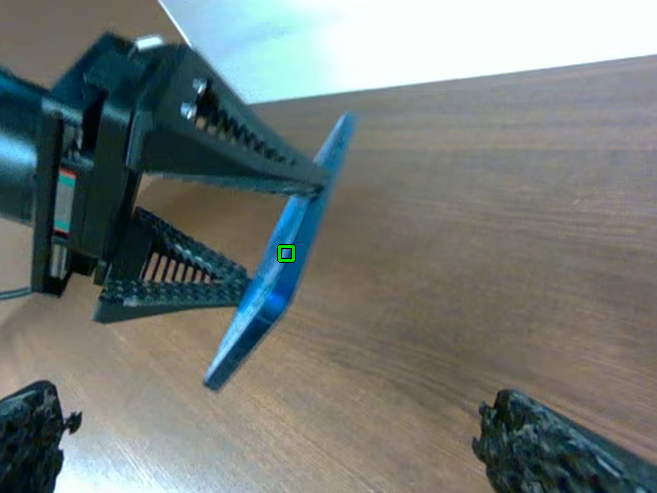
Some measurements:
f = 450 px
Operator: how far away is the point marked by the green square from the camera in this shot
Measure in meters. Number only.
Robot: 0.15
